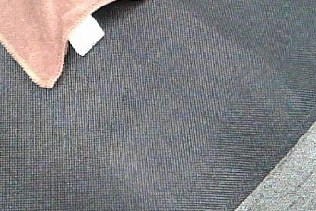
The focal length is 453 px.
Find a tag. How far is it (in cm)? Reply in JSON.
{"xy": [86, 35], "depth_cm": 37.6}
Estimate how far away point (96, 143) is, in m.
0.35
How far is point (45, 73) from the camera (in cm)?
37.1
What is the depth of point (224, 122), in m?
0.36
